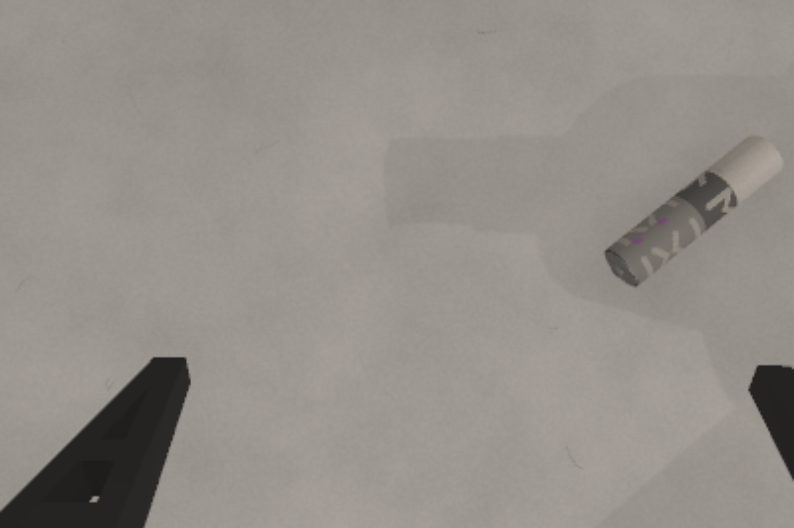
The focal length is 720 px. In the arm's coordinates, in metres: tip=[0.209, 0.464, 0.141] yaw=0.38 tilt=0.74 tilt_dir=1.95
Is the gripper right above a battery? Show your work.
Battery: at (693, 209)
Spot straight below the gripper: (444, 365)
Error right in the image ≈ 0.054 m
Error up in the image ≈ 0.035 m
Image right, in the arm's axes = (cos(yaw), sin(yaw)) = (cos(0.38), sin(0.38)) = (0.929, 0.371)
Image up, in the arm's axes = (-sin(yaw), cos(yaw)) = (-0.371, 0.929)
Move = error right * image right + error up * image up = 0.054 * (0.929, 0.371) + 0.035 * (-0.371, 0.929) = (0.037, 0.053) m
New position = tip + move = (0.209, 0.464) + (0.037, 0.053) = (0.246, 0.517) m
Distance to move = sqrt(0.037^2 + 0.053^2) = 0.065 m
Lined up (within 0.02 m)? 0.065 >= 0.02, so no
